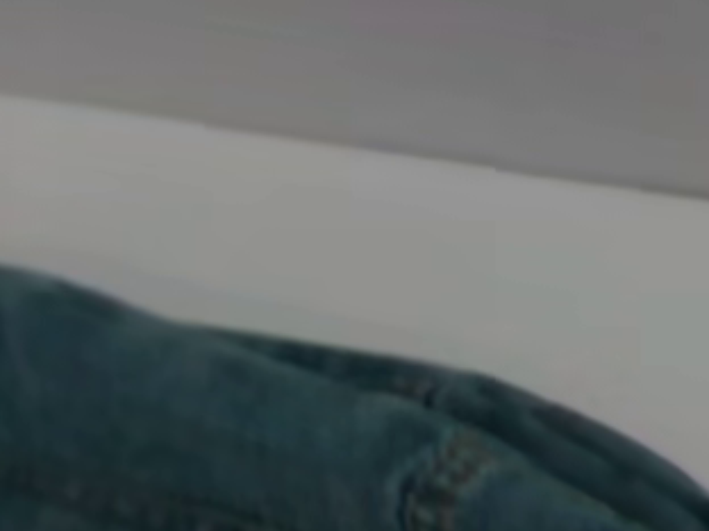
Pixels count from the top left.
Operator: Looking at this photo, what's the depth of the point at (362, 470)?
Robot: 30.4 cm.
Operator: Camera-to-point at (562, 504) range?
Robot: 27.9 cm.
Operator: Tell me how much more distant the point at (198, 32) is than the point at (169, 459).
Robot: 5.2 cm.
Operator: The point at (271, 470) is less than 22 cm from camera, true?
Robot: No.
